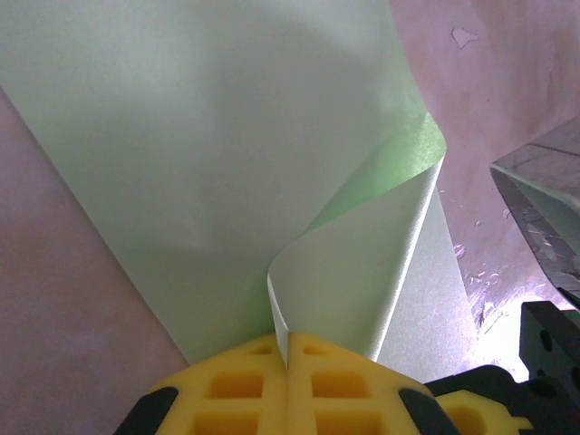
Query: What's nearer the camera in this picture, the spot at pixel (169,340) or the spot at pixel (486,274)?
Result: the spot at pixel (169,340)
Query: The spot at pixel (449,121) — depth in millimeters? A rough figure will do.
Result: 126 millimetres
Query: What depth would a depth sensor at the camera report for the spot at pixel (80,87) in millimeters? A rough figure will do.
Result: 64 millimetres
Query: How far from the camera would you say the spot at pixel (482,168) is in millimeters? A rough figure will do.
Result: 142 millimetres
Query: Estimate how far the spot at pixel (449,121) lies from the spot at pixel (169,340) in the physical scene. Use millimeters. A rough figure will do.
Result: 115 millimetres
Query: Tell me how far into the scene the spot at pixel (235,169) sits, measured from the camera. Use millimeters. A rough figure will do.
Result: 82 millimetres
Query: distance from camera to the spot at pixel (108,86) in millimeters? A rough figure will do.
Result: 66 millimetres
